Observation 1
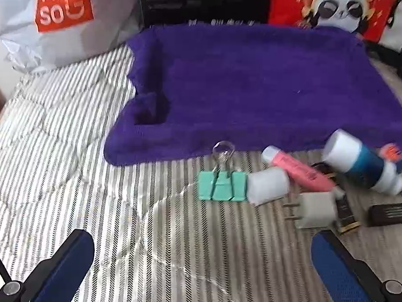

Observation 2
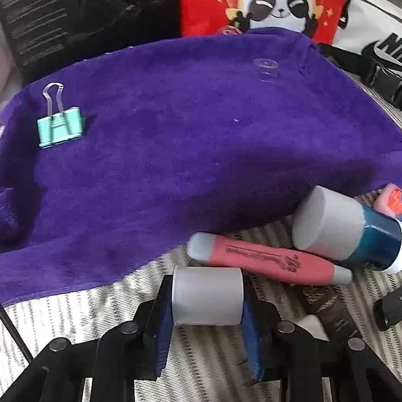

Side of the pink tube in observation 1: right.
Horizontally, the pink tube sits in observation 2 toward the right.
